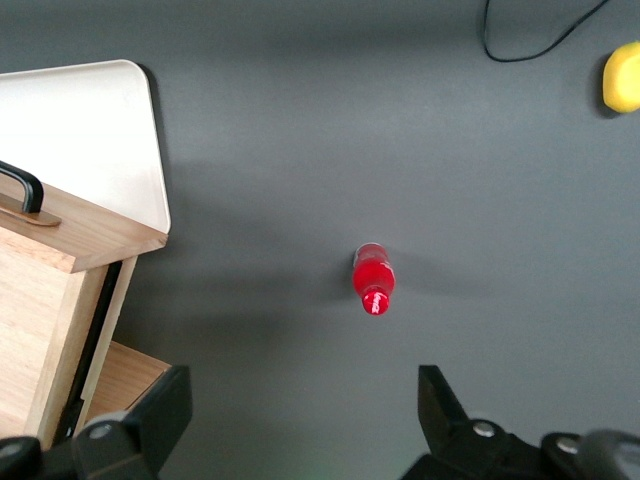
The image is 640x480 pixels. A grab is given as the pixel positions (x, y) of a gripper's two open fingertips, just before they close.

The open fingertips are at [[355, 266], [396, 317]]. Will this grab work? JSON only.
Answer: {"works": true}

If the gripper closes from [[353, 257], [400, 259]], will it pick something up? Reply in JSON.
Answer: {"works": false, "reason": "misses"}

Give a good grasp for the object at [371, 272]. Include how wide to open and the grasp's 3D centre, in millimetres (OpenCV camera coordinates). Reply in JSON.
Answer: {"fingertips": [[346, 304], [397, 274]], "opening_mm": 67, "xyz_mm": [52, 55, 429]}

